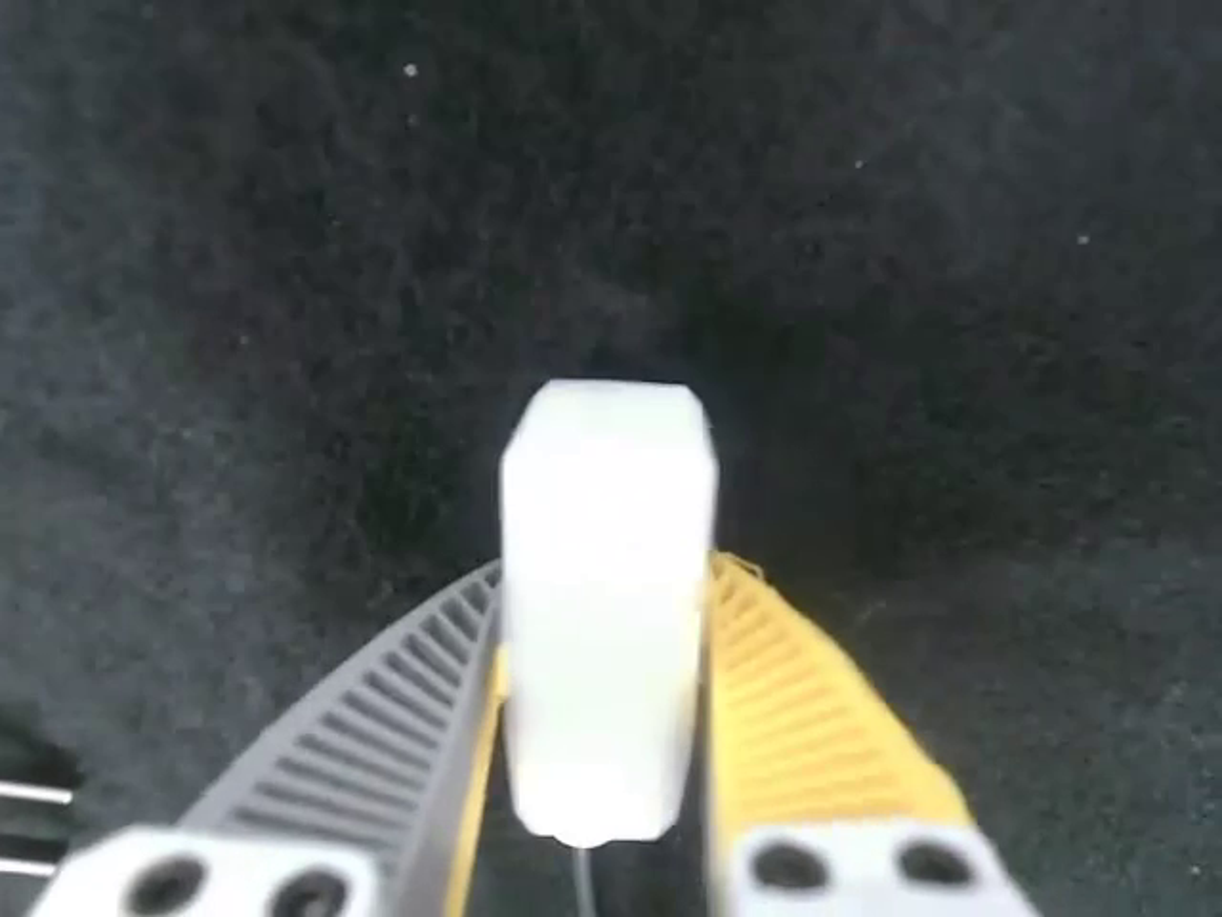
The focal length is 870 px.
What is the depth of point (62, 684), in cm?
12.8
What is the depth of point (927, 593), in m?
0.118
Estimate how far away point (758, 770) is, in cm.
8.5
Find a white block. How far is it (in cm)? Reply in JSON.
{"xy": [608, 633], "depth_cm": 10.2}
